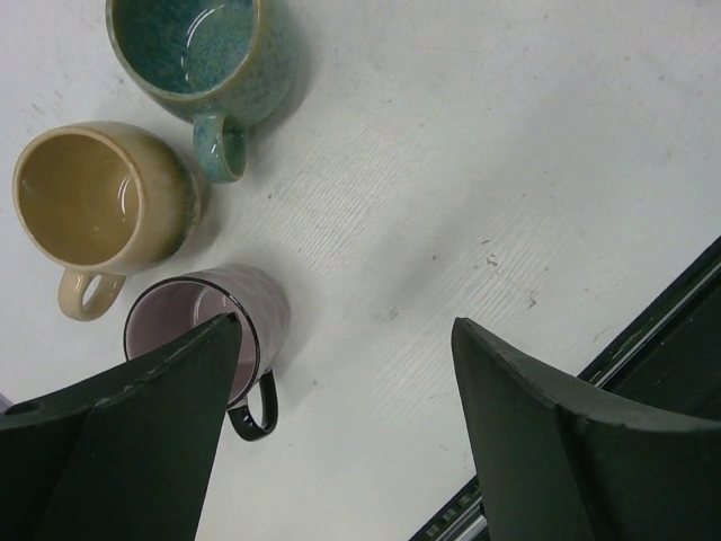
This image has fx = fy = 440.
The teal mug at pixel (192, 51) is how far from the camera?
Looks like 13 inches.
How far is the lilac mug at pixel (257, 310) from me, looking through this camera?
Roughly 11 inches from the viewpoint.
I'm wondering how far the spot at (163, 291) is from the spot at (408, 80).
Around 9 inches.
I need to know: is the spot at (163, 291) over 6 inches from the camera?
Yes
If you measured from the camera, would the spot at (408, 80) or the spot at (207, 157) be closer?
The nearer one is the spot at (207, 157).
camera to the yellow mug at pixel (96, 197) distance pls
The depth is 12 inches.
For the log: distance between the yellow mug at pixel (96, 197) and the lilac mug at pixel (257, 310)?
Around 6 inches, point to point.
